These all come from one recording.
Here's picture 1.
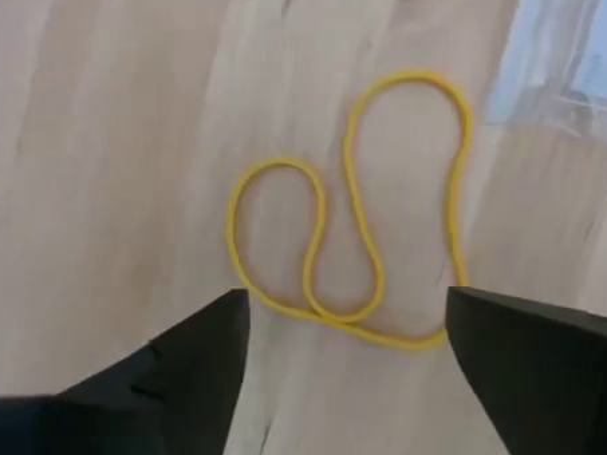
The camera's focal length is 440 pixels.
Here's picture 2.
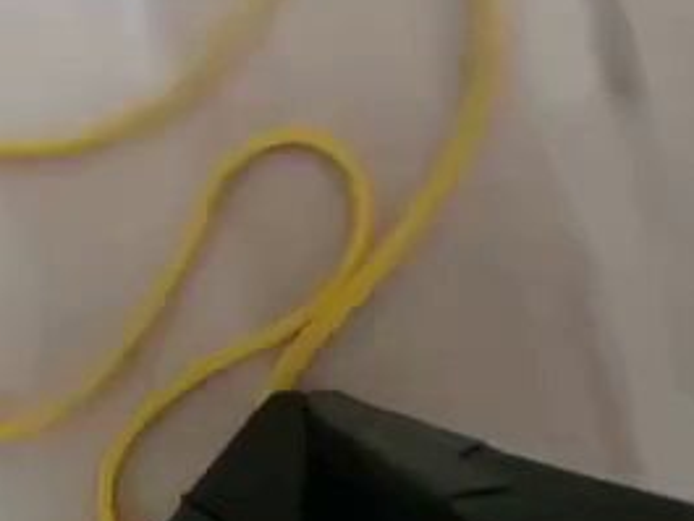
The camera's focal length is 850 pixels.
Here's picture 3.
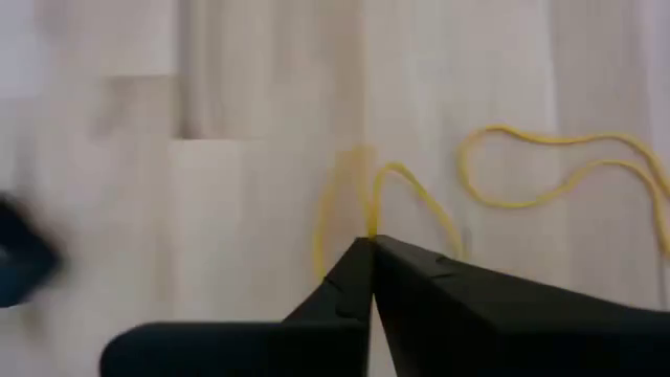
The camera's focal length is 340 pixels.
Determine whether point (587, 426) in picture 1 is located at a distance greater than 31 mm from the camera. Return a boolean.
true

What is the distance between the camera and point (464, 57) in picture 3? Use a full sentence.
The camera sees point (464, 57) in picture 3 at a depth of 157 mm.

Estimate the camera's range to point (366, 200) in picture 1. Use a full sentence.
The depth of point (366, 200) in picture 1 is 131 mm.

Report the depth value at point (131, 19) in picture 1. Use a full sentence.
The photo places point (131, 19) in picture 1 at a depth of 117 mm.

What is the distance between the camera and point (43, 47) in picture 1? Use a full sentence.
In camera coordinates, point (43, 47) in picture 1 has a depth of 115 mm.

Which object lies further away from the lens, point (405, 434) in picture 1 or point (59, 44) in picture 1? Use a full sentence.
For point (405, 434) in picture 1 versus point (59, 44) in picture 1, the deeper object is point (405, 434) in picture 1.

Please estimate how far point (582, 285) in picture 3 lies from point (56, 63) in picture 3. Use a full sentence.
Measured point to point, point (582, 285) in picture 3 and point (56, 63) in picture 3 are 261 mm apart.

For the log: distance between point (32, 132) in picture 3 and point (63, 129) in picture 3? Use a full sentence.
Point (32, 132) in picture 3 and point (63, 129) in picture 3 are 14 mm apart.

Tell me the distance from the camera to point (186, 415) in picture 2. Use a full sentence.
The distance between the lens and point (186, 415) in picture 2 is 98 mm.

